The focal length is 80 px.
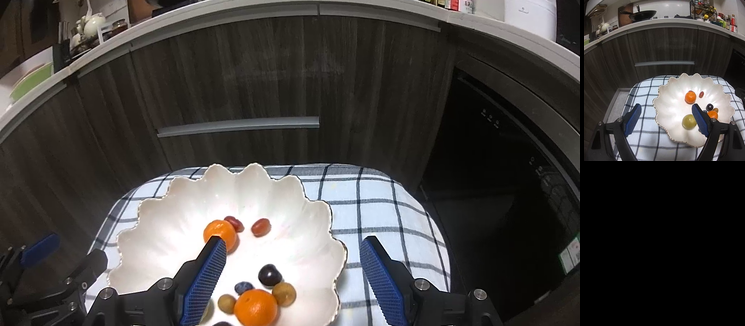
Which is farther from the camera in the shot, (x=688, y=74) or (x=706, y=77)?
(x=688, y=74)

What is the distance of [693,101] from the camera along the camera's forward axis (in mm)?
261

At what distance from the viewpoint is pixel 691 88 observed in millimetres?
321

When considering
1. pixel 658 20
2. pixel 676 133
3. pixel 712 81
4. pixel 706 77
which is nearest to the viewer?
pixel 676 133

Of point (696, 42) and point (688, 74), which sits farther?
point (688, 74)

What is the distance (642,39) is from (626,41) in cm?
16.1

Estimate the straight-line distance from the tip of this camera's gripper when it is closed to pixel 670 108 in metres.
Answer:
0.150

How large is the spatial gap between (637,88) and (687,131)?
0.959 ft

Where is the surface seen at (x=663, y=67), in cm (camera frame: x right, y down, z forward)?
(-0.7, -12.4, 72.9)

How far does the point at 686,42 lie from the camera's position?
1.837 feet

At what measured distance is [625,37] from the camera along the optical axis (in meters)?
0.530

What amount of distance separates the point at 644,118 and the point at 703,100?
9.56 inches

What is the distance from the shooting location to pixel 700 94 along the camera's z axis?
28.5cm

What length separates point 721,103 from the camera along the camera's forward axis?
0.228 metres

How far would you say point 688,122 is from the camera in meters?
0.184

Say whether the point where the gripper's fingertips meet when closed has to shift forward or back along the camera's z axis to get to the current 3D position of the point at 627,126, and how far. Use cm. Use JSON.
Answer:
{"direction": "back", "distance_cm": 6.6}

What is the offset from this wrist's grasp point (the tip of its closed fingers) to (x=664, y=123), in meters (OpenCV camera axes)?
(-0.004, 0.079, 0.062)

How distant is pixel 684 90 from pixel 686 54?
433 mm

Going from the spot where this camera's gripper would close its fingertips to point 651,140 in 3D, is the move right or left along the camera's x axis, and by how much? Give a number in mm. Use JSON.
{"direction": "left", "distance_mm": 45}

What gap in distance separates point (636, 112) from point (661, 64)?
64.7cm

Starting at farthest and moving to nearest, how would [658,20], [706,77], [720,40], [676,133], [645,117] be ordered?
1. [720,40]
2. [658,20]
3. [706,77]
4. [645,117]
5. [676,133]

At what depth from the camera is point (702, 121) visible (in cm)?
7.1

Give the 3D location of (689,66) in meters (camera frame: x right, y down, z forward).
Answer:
(0.237, -0.141, 0.701)

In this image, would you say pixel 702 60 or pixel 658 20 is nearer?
pixel 658 20

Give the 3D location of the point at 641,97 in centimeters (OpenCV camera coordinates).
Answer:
(-10.0, 7.3, 31.9)

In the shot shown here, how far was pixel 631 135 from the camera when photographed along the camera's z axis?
189mm

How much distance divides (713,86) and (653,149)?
330mm
